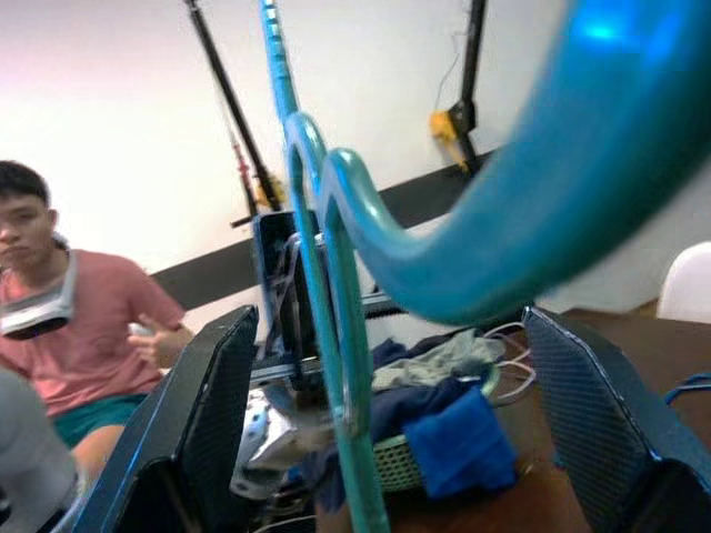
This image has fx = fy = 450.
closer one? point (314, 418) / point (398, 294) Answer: Point (398, 294).
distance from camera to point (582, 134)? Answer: 0.055 metres.
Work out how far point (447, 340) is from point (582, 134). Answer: 0.694 metres.
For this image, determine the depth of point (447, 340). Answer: 0.722 metres.
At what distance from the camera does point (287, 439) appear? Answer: 0.282 metres.
